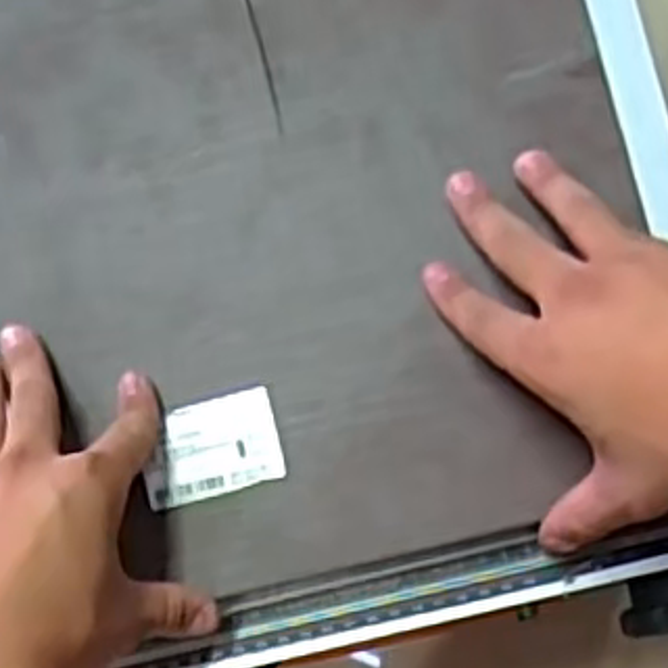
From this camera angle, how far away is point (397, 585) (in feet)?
1.721

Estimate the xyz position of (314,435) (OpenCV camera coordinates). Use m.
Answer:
(-0.009, 0.043, 0.520)

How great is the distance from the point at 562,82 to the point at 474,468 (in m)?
0.170

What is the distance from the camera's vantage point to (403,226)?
53.4 centimetres

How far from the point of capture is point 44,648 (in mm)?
403

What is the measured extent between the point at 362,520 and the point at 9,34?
0.886 feet

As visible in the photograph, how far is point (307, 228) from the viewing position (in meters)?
0.539

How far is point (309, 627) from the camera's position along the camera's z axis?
529mm

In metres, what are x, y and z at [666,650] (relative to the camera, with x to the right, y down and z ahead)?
(0.219, 0.207, 0.794)

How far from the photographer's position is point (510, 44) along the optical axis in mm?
553

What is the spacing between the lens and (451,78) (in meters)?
0.551

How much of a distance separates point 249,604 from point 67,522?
11.7 cm

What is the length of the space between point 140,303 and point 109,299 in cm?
1.4

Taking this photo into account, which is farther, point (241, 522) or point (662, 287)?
point (241, 522)

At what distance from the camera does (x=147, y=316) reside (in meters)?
0.535

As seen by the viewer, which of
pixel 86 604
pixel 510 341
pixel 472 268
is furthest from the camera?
pixel 472 268

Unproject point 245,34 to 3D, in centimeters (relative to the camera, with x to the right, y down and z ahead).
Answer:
(-4.0, -13.0, 56.1)

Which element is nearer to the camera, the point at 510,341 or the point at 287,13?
the point at 510,341

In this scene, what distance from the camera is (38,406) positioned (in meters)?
0.490

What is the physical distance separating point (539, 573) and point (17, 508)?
0.226 metres

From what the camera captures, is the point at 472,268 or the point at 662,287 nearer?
the point at 662,287

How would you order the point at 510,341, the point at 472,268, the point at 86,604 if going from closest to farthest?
the point at 86,604 < the point at 510,341 < the point at 472,268

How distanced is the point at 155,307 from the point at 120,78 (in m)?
0.106
